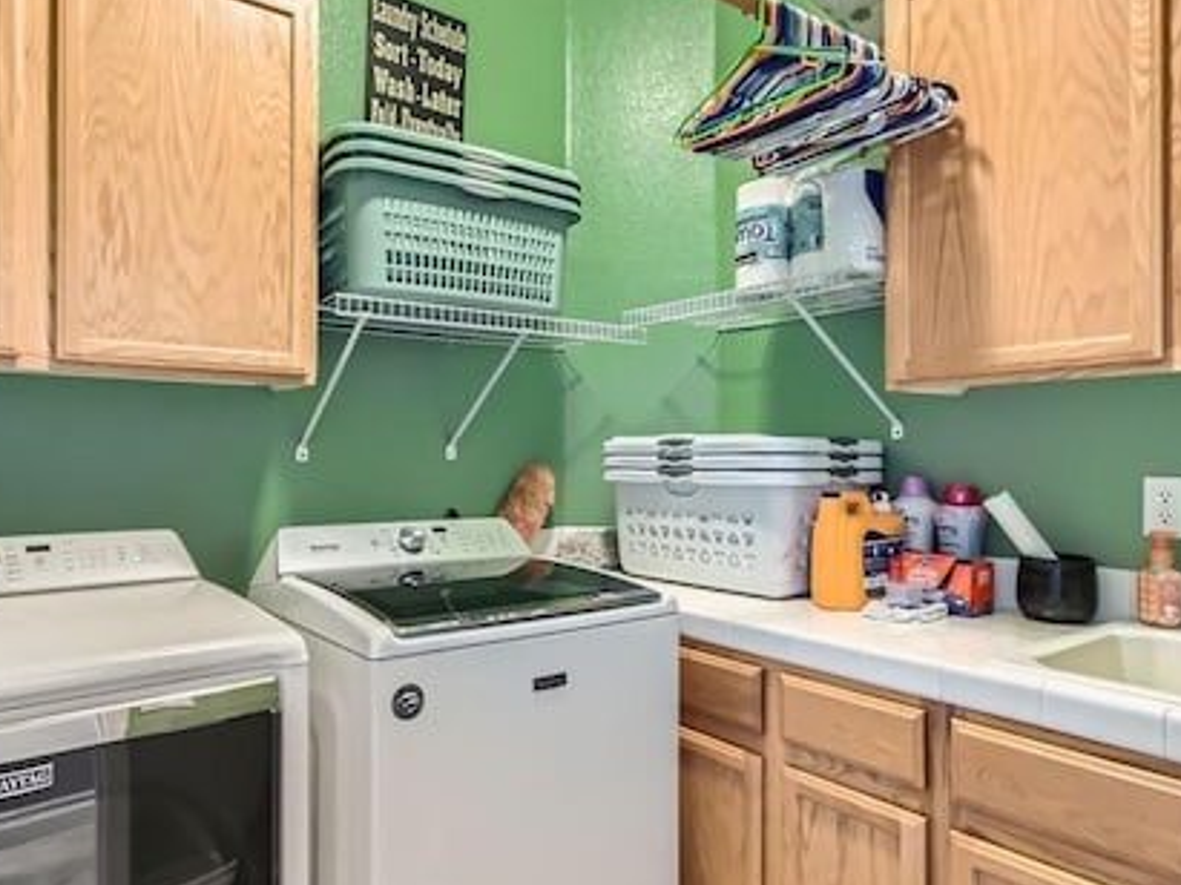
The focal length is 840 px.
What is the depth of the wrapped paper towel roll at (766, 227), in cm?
197.3
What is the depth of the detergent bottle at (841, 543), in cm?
181.9
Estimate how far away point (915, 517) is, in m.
1.915
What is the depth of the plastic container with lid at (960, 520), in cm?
186.0
